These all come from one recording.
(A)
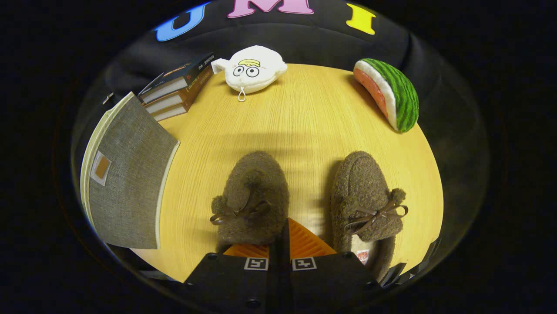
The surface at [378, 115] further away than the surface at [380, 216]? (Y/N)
Y.

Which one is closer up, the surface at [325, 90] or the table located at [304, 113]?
The table located at [304, 113].

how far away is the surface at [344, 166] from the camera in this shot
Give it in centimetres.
17.1 centimeters.

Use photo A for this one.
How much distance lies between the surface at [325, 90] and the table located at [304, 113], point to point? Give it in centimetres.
13.9 centimeters.

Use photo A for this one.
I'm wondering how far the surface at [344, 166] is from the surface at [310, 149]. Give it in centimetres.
8.2 centimeters.

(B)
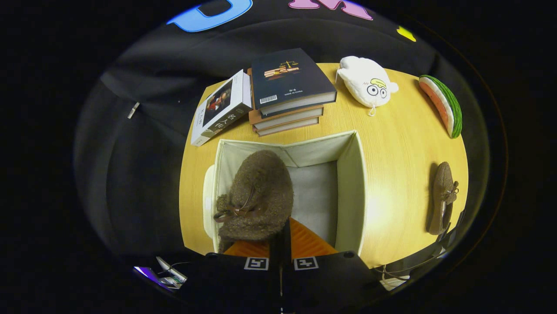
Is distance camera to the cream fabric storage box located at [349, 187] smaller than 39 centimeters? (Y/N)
Y.

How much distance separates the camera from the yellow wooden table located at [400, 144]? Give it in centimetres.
28.6 centimeters.

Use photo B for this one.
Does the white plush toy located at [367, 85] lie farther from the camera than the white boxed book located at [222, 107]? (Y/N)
N.

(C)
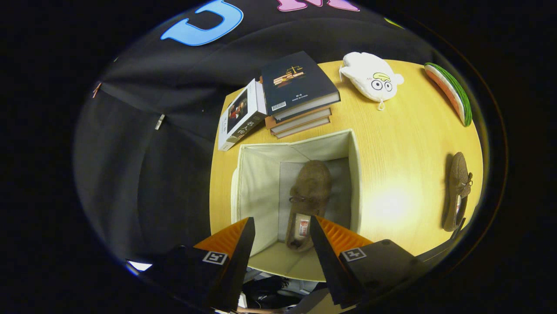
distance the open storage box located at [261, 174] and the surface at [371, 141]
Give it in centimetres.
28.7 centimeters.

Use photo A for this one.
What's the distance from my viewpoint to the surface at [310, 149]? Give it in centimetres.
24.0 centimeters.

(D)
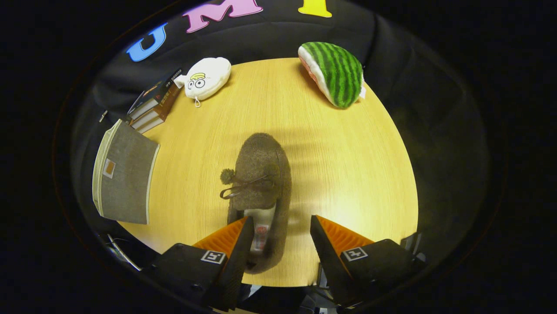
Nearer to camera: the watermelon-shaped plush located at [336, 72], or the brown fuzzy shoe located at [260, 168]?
The brown fuzzy shoe.

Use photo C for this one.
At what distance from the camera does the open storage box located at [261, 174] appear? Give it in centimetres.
31.2 centimeters.

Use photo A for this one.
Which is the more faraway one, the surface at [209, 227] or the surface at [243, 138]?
The surface at [243, 138].

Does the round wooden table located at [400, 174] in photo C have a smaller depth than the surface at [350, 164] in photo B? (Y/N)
N.

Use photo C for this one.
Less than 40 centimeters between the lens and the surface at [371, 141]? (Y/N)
Y.

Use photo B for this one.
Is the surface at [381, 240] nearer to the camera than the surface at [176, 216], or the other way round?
The surface at [381, 240].

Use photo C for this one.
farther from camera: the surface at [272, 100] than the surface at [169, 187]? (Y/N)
N.

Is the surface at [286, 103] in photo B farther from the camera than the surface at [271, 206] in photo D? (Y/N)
Y.

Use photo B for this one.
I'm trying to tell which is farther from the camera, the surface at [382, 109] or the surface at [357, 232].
The surface at [382, 109].

